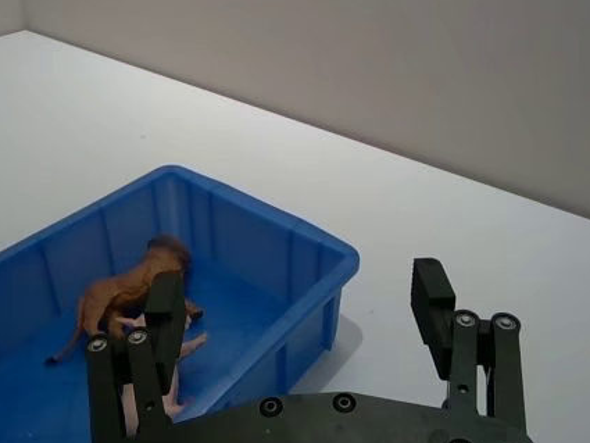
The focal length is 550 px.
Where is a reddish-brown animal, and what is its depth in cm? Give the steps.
Pixel: (107, 299)
Edge pixels: (56, 362), (176, 239)
Span in the image = √((176 − 56)² + (362 − 239)²) = 172 px
Physical span ≈ 11.2 cm
Depth = focal length × physical span ÷ span in the image = 550 × 11.2 ÷ 172 = 35.8 cm
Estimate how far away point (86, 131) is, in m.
0.633
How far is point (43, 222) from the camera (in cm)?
48.8
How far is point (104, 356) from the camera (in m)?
0.136
